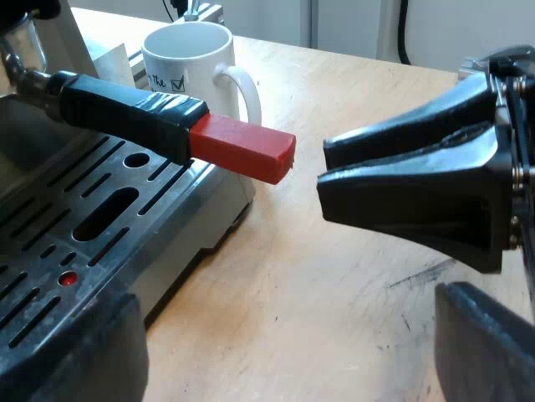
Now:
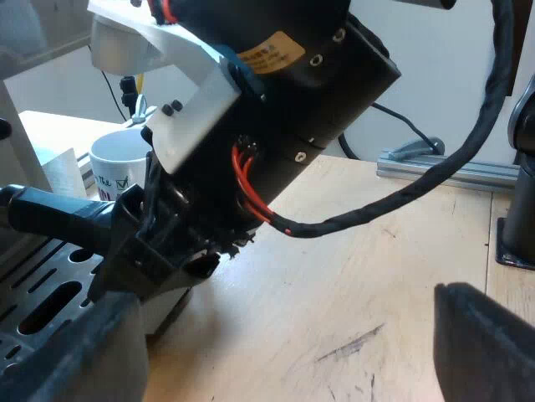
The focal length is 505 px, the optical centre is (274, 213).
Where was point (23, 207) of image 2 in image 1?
[76, 97]
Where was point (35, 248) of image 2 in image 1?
[88, 150]
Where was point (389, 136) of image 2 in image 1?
[457, 49]
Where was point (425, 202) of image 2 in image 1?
hidden
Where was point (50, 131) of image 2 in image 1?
[98, 30]
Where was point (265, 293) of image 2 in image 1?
hidden
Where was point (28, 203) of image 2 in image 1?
[82, 93]
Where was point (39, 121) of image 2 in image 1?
[86, 18]
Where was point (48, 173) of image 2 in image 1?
[98, 70]
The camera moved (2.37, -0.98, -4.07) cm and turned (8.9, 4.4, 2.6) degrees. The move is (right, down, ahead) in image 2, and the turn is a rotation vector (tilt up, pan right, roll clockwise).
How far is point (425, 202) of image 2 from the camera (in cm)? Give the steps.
Same point in image 1: hidden, so can't triangulate
Depth by eye ≈ 57.6 cm
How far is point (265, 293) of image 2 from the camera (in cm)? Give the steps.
Same point in image 1: hidden, so can't triangulate
Depth by eye ≈ 45.4 cm
